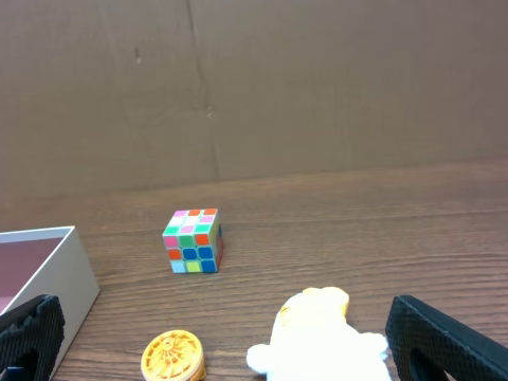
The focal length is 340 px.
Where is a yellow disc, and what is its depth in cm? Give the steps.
Position in the image: (173, 360)
Endpoints: (143, 355), (202, 355)
Size in pixels = 202 − 143 = 59 px
Real size ≈ 5.1 cm
Depth = focal length × real size ÷ size in pixels = 340 × 5.1 ÷ 59 = 29.4 cm
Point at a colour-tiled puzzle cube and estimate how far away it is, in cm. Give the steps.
Position in the image: (192, 236)
Endpoints: (191, 210), (195, 272)
Size in pixels = √((195 − 191)² + (272 − 210)²) = 62 px
Real size ≈ 7.5 cm
Depth = focal length × real size ÷ size in pixels = 340 × 7.5 ÷ 62 = 41.1 cm
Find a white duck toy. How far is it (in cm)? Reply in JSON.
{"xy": [319, 350], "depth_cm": 21.2}
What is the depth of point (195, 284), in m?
0.393
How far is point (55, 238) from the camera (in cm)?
37.5
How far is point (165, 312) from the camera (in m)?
0.360
